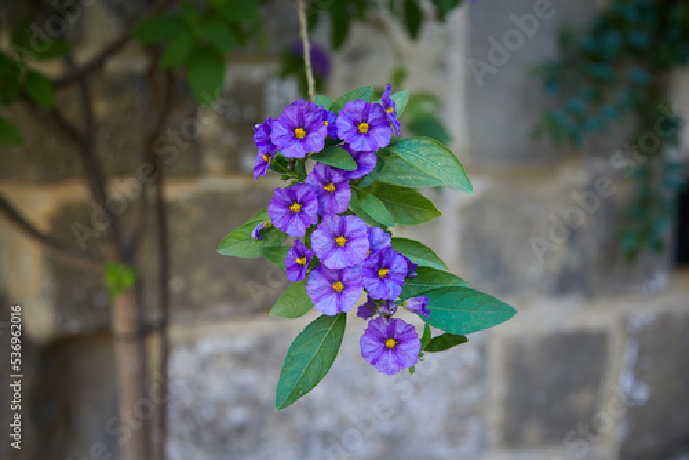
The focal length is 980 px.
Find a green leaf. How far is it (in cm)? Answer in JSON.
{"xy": [465, 310], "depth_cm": 64.1}
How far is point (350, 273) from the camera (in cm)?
62.9
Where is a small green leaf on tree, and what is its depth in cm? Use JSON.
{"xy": [310, 358], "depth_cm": 63.1}
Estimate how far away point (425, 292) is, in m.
0.648
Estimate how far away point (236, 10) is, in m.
0.897
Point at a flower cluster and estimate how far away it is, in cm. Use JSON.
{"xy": [334, 223], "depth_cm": 62.8}
